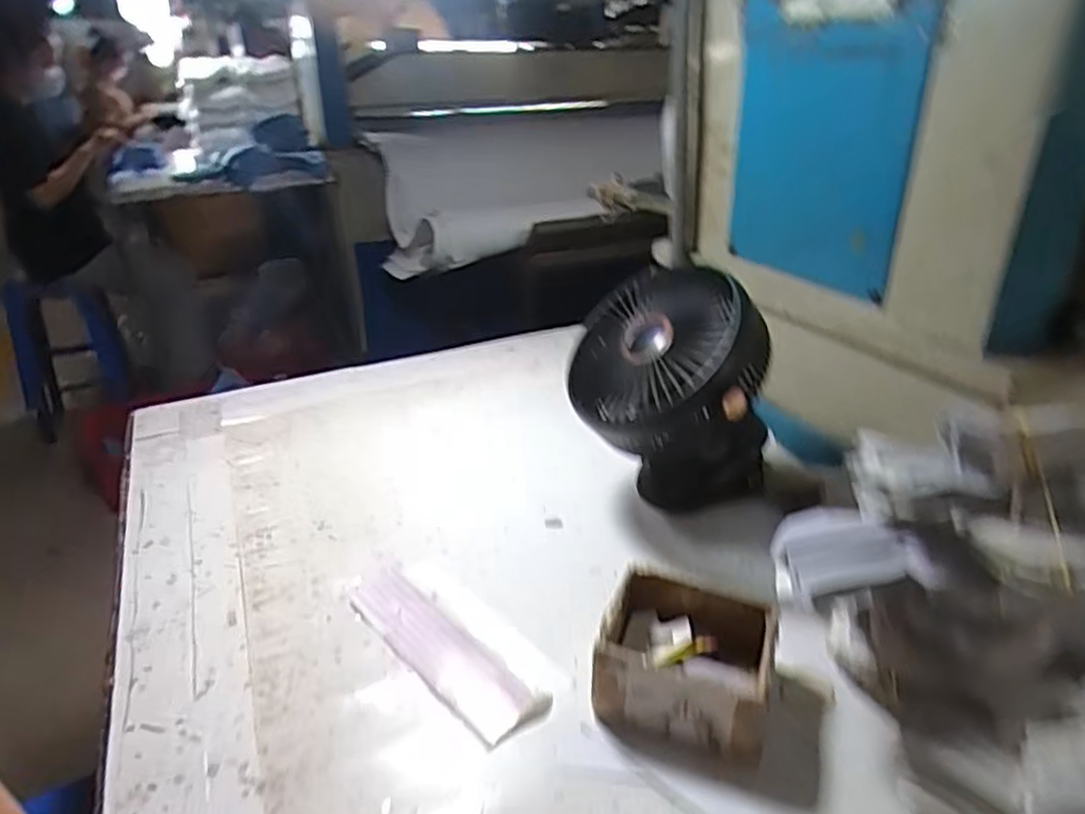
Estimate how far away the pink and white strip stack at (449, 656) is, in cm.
60.1
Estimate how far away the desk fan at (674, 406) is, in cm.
71.7
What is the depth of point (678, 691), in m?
0.512
